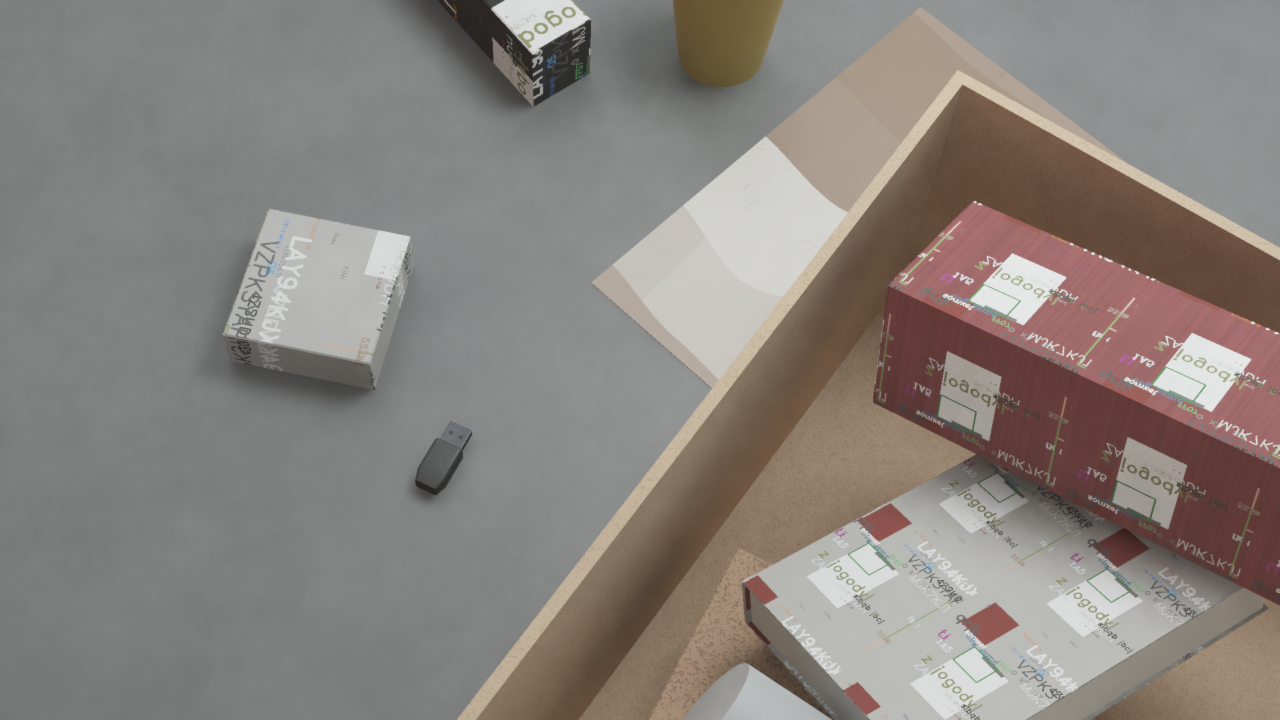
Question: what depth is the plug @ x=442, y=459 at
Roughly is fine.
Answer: 92 centimetres

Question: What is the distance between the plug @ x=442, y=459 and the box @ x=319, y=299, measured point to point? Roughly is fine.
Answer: 10 centimetres

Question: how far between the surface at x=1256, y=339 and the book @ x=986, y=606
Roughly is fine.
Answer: 15 centimetres

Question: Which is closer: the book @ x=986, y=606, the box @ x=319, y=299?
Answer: the book

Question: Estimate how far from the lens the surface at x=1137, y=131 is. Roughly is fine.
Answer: 104 centimetres

